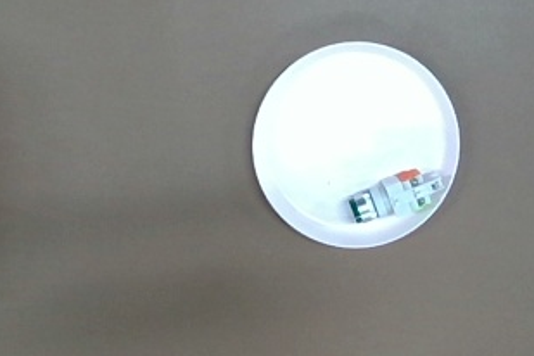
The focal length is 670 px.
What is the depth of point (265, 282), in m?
0.63
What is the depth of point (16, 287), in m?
0.63
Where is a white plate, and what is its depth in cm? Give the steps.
Pixel: (356, 114)
Opposite edges: (253, 145), (458, 145)
Size in pixels = 458 - 253 = 205 px
True size ≈ 18.5 cm
Distance from the camera = focal length * true size / size in pixels = 670 * 18.5 / 205 = 60.5 cm
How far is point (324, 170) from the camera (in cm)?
61.5
